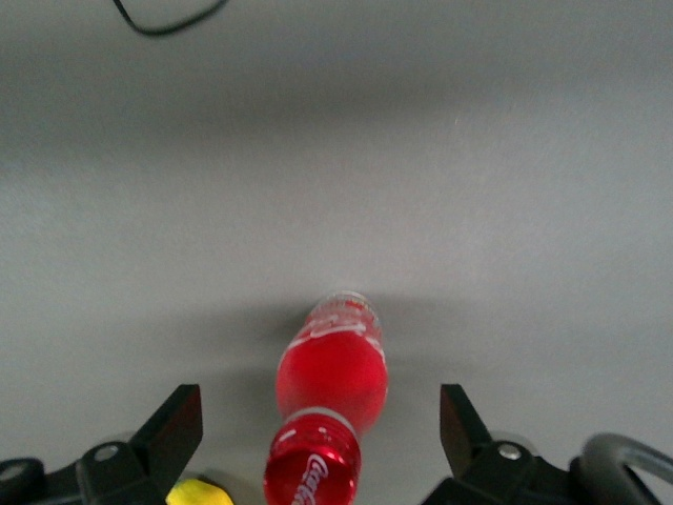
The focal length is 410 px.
> How far is the spot at pixel (610,98) from where the picture was taken? No need to be exact.
Somewhere near 27 centimeters.
> How far is the spot at pixel (373,483) from where the picture was taken? No need to be exact.
Somewhere near 29 centimeters.
> How far is the spot at pixel (280,99) from where the picture was taken? No need to be exact.
Somewhere near 28 centimeters.
> How far is the spot at pixel (556,304) from where the picture was taken? No need to be exact.
Somewhere near 28 centimeters.
